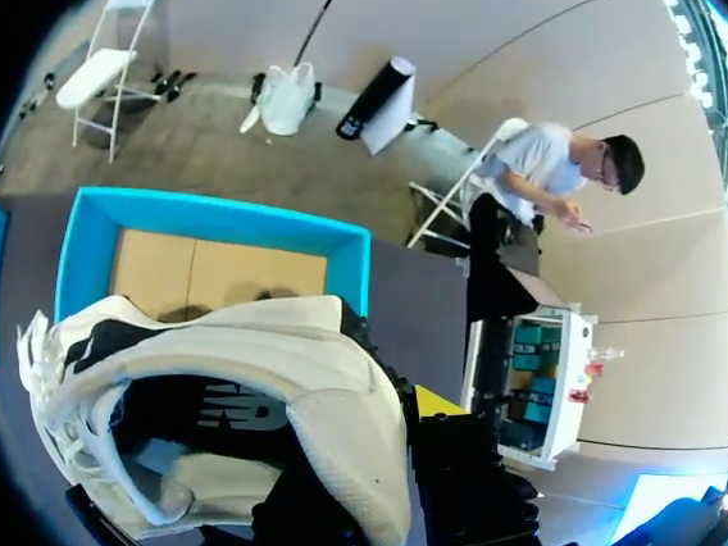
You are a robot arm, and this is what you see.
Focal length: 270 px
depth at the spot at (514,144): 89 cm.
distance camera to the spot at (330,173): 133 cm.
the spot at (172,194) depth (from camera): 22 cm.
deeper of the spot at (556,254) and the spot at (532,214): The spot at (556,254).
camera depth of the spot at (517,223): 101 cm.
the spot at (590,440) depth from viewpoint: 96 cm.
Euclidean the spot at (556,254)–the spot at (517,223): 122 cm.
